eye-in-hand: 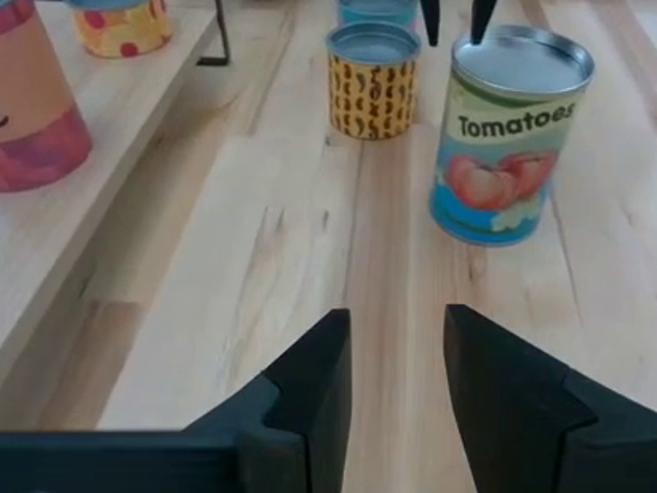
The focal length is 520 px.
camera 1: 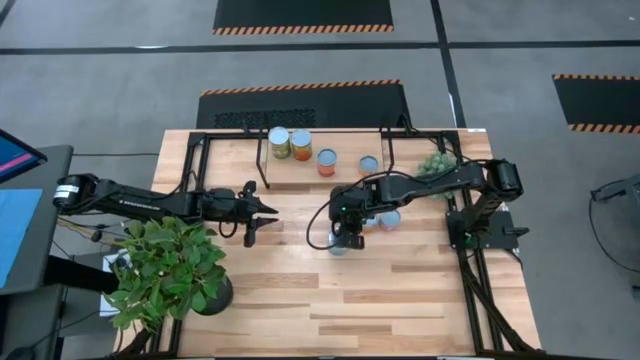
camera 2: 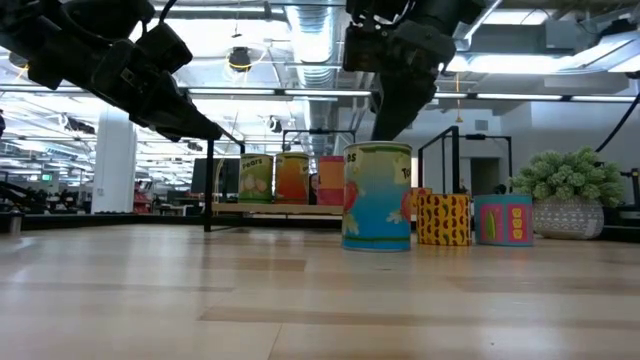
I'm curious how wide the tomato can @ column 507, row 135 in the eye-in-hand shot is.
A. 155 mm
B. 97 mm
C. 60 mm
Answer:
C.
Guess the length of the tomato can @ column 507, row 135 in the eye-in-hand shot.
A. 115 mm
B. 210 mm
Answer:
A.
